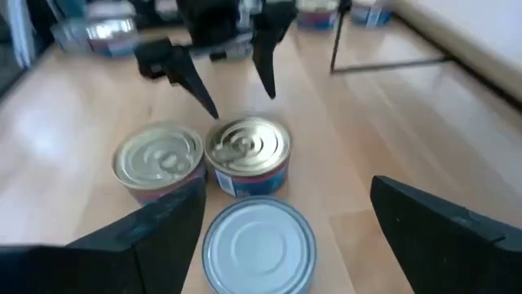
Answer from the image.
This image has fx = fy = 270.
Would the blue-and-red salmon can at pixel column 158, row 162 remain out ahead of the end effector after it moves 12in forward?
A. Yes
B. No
B.

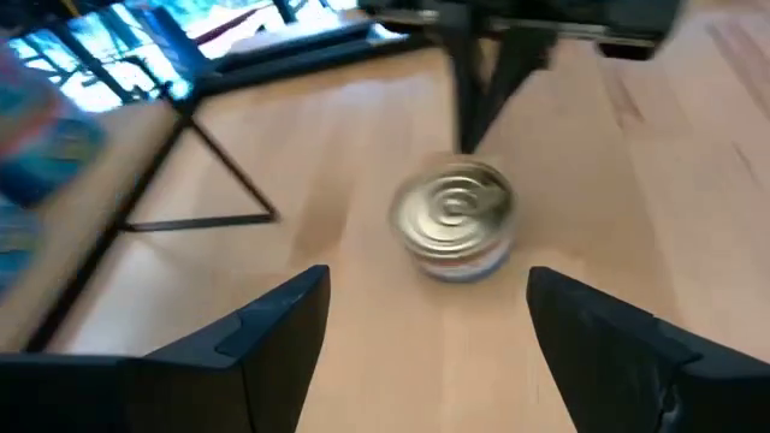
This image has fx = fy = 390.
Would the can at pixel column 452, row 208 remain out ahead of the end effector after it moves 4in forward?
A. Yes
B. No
A.

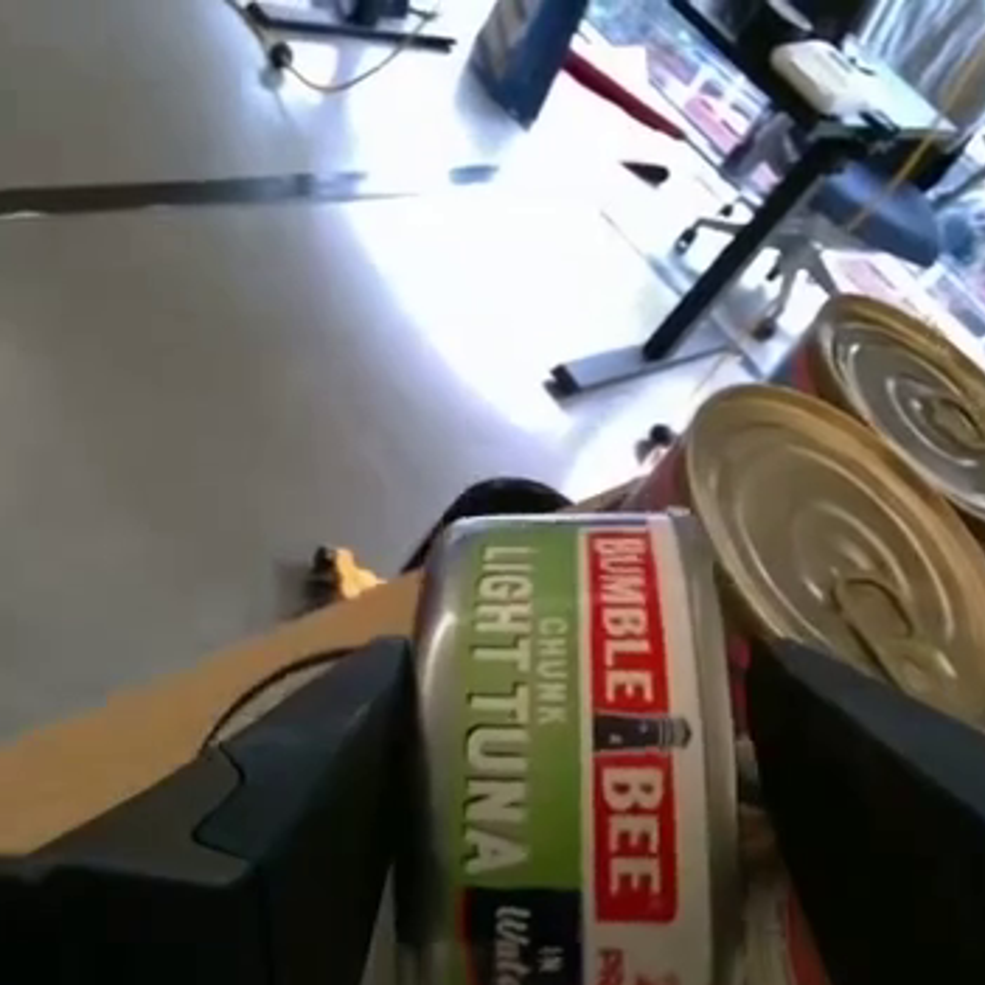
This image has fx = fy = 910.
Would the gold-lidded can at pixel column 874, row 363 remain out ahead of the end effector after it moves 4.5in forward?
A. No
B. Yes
B.

